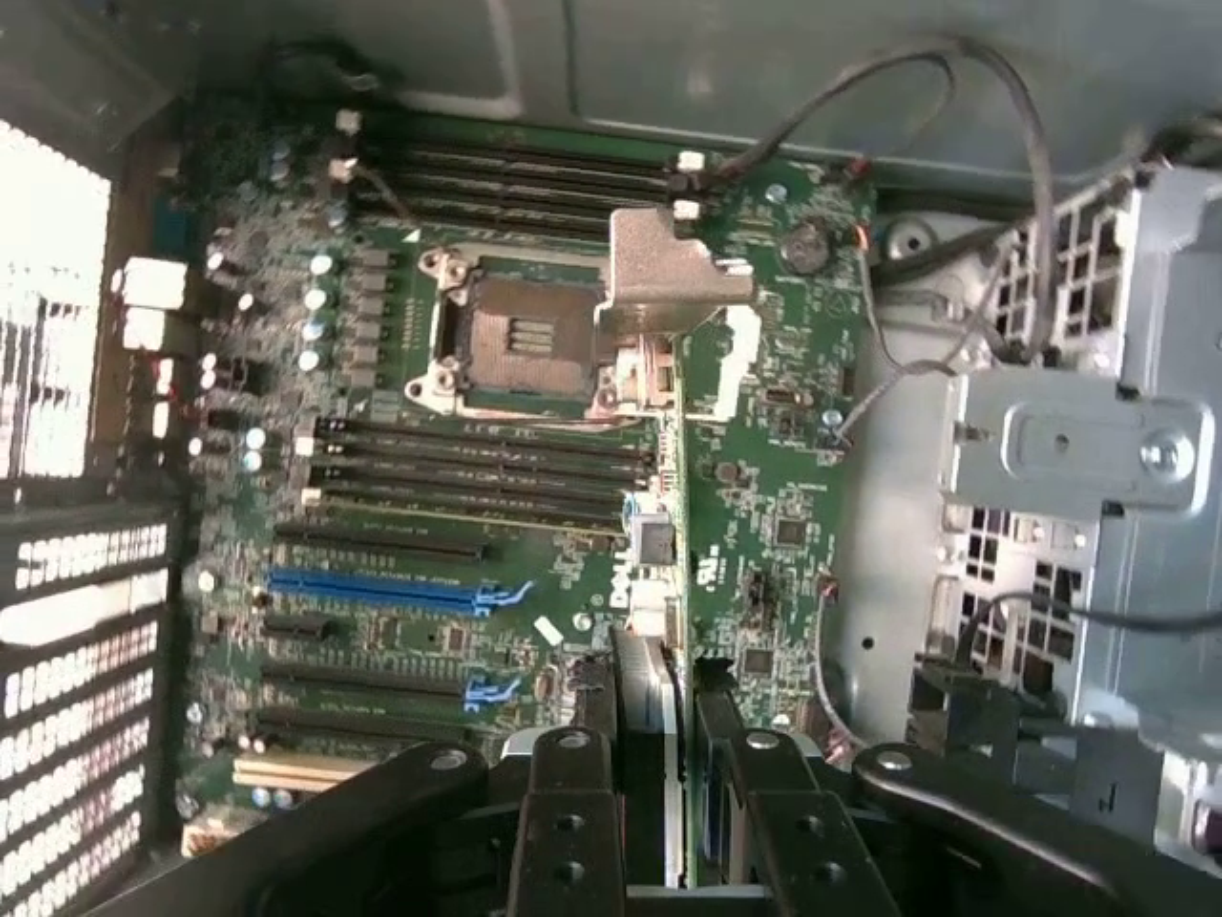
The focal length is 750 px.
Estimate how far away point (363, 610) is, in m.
0.327
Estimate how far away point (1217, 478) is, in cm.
25.6
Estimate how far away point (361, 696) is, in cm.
32.7
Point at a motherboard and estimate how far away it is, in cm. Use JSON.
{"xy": [516, 400], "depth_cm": 32.6}
